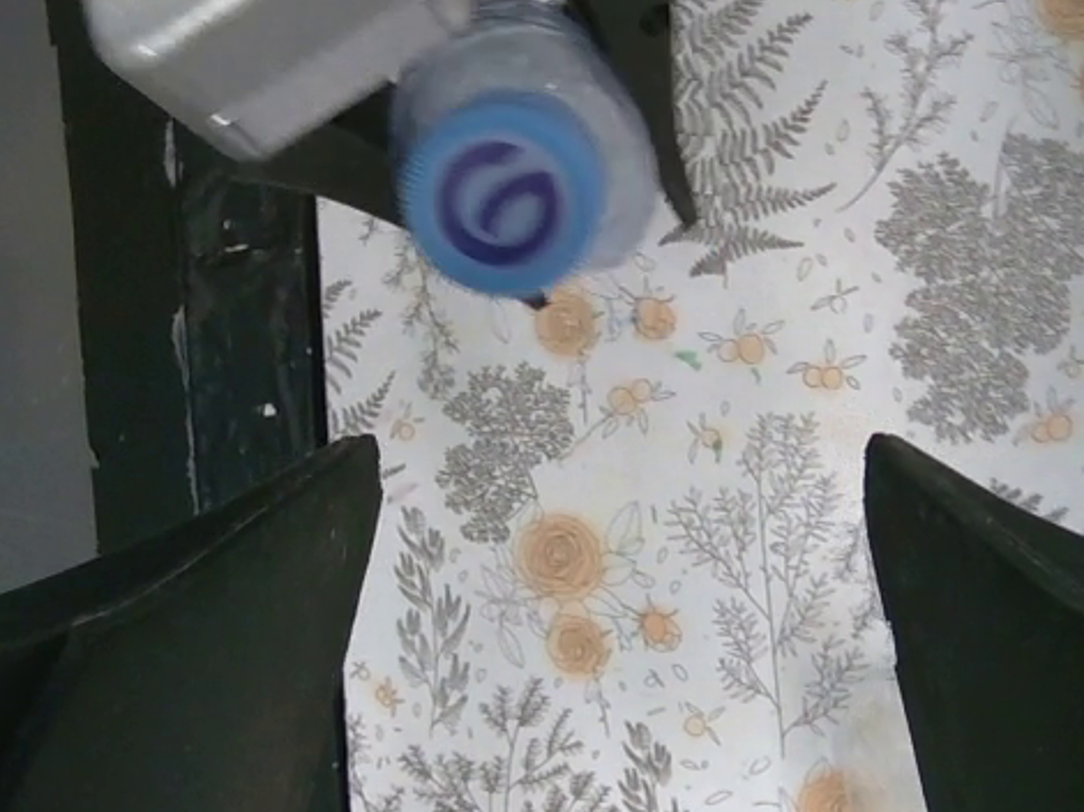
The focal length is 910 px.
Relative to the camera, the blue cap near [501, 178] sits at a depth of 13.7 cm.
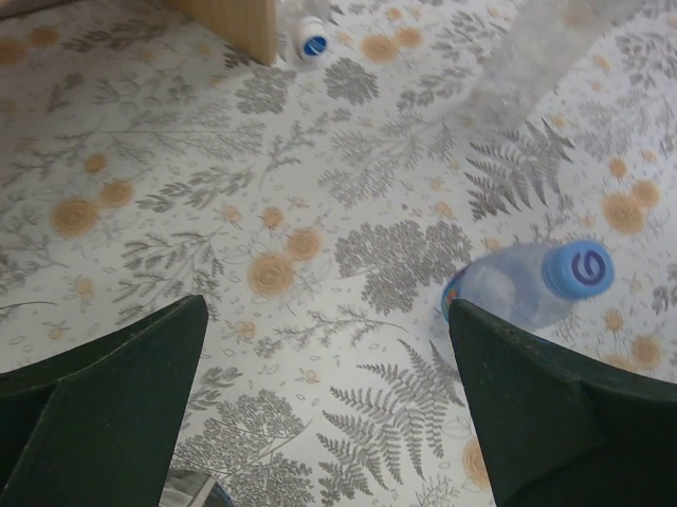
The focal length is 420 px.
Relative to the camera, the bottle near [527, 284] sits at a depth of 24.5 cm.
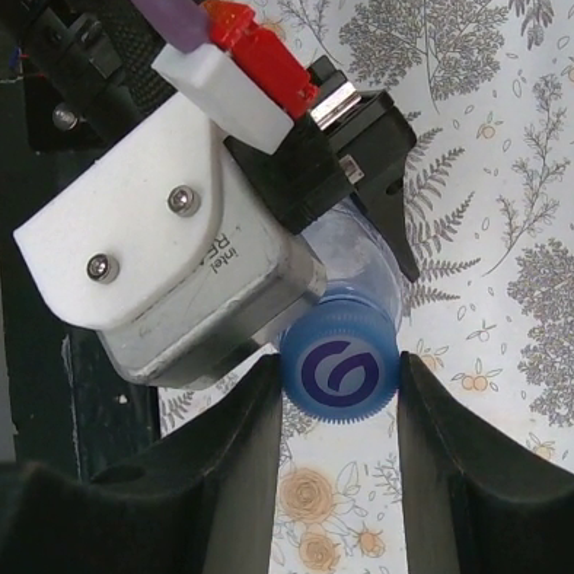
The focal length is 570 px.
Relative to the camera, the blue cap near [338, 351] sits at a depth of 13.9 cm.
